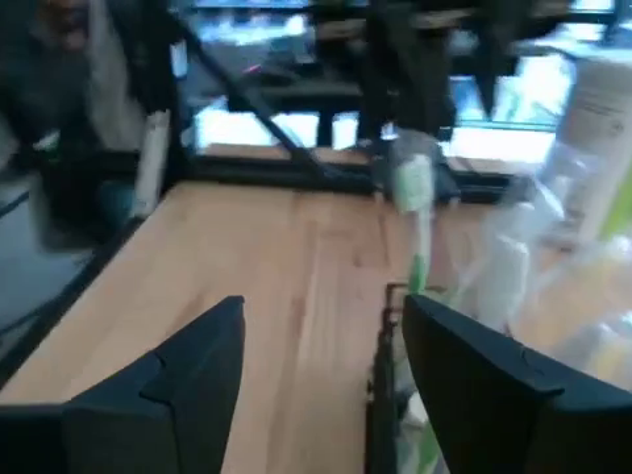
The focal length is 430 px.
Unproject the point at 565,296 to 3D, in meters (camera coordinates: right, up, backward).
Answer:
(0.258, -0.062, -0.457)

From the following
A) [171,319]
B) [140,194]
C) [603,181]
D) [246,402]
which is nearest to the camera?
[246,402]

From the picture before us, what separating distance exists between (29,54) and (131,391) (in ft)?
2.472

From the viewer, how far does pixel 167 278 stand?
17.57 inches

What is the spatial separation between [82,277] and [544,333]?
1.524 feet

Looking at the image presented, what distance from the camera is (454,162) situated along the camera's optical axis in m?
0.715

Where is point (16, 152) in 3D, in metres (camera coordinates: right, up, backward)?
(-0.482, 0.137, -0.653)

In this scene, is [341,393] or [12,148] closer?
[341,393]

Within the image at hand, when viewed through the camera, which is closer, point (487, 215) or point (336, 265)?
point (336, 265)

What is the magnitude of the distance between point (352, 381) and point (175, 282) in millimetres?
211

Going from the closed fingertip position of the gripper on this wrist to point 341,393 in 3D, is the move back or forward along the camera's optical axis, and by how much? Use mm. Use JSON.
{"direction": "forward", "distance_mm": 228}

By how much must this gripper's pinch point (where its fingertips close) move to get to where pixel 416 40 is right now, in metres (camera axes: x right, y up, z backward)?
(0.062, 0.147, -0.173)

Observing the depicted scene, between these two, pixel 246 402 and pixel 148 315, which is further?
pixel 148 315

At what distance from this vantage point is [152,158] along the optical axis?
580mm

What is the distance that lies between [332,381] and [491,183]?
0.437 meters

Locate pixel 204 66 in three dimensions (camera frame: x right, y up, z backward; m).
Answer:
(-0.153, 0.233, -0.574)

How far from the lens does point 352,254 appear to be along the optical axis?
1.653 feet

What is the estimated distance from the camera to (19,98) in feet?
1.949

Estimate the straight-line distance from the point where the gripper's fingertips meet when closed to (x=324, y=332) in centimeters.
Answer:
29.3

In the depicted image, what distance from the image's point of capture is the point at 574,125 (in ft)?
1.593

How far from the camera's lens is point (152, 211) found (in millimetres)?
566

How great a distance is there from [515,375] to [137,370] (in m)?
0.058

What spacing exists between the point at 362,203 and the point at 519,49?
1.017 ft

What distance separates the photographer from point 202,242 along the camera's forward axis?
50.6 centimetres

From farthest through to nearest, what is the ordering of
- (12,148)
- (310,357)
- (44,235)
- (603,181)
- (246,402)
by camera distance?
(44,235), (12,148), (603,181), (310,357), (246,402)

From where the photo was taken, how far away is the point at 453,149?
0.778 meters

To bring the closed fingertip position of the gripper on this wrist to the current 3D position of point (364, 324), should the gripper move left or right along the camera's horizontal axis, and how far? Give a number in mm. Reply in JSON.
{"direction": "right", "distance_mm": 41}
